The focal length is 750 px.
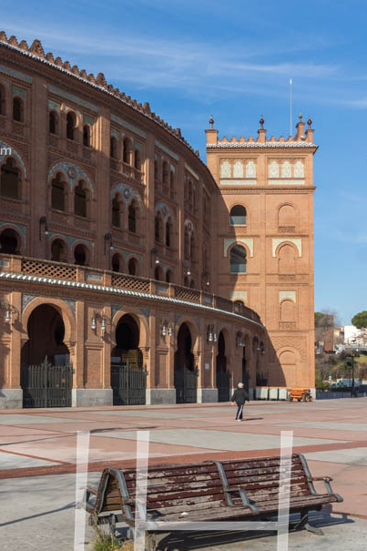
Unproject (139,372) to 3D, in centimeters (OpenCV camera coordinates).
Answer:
(-223, 491, 3784)

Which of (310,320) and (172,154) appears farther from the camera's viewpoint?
(310,320)

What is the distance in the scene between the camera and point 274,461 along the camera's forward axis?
876 centimetres

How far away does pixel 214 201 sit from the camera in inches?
2522

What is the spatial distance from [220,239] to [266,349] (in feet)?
33.1

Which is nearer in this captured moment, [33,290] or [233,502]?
[233,502]

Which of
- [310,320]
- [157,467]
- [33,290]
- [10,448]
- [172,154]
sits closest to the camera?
[157,467]

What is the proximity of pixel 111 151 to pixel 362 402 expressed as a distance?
28622 mm

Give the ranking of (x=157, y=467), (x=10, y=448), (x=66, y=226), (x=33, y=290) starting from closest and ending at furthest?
(x=157, y=467) < (x=10, y=448) < (x=33, y=290) < (x=66, y=226)

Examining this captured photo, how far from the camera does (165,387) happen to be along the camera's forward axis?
130 ft

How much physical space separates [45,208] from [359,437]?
22110 mm

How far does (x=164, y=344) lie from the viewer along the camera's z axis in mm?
39918

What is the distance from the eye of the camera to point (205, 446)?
666 inches

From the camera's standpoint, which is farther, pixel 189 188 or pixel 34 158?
pixel 189 188

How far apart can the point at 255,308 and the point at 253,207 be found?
28.4 ft

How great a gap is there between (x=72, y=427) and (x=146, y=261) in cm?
2504

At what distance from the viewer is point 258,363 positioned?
61.1m

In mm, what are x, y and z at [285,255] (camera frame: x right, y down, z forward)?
(8695, -1714, 64024)

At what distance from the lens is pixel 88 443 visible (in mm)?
16503

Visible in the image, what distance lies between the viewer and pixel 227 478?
803cm

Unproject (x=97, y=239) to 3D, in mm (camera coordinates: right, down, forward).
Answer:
(-4737, -2017, 41077)

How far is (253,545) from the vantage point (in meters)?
7.65

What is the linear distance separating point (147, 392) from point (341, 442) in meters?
20.3
